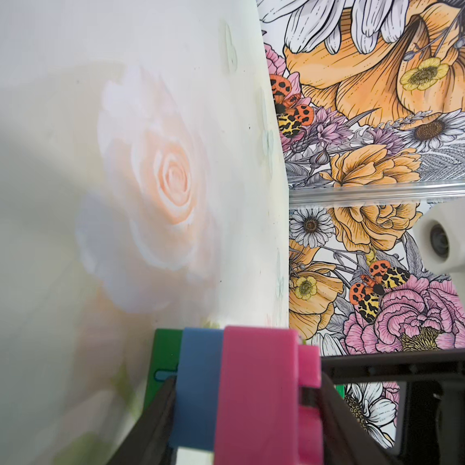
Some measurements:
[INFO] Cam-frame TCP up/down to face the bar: Up
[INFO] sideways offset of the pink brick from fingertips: Right 0.3 cm
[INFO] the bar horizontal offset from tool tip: Left 1.4 cm
